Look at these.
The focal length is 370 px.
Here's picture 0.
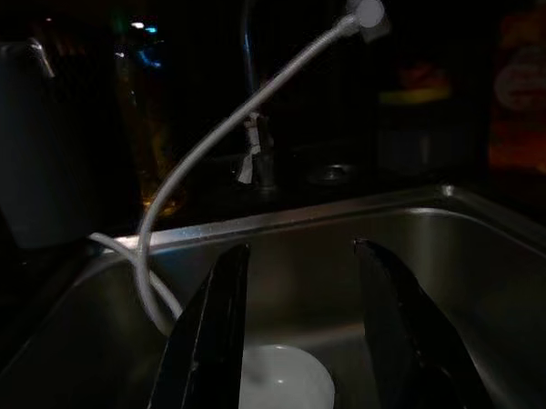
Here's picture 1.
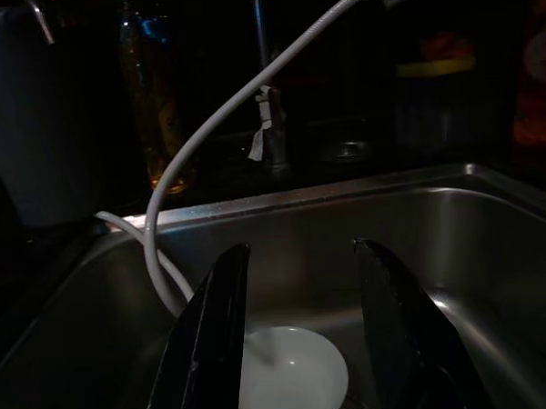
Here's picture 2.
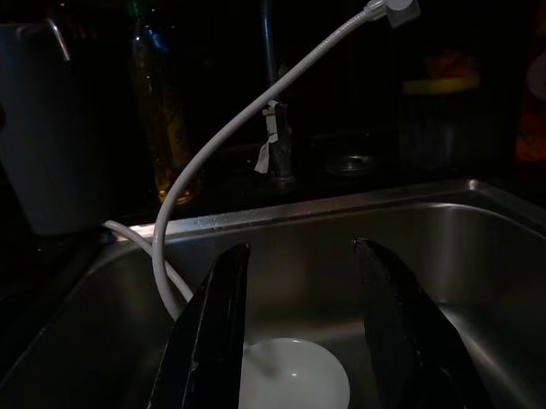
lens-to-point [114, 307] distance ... 44.0 cm
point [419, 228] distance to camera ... 48.7 cm
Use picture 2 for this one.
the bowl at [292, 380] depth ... 45.1 cm
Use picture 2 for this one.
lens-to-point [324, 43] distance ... 37.3 cm
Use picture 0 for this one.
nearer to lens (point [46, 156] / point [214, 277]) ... point [214, 277]
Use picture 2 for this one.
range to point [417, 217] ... 48.3 cm
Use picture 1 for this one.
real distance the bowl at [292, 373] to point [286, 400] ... 3.3 cm
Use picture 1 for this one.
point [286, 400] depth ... 41.6 cm
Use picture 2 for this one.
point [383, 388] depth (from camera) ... 8.0 cm
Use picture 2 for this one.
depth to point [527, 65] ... 43.9 cm
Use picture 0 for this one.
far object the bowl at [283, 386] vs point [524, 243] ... the bowl at [283, 386]
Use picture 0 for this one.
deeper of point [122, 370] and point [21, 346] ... point [122, 370]
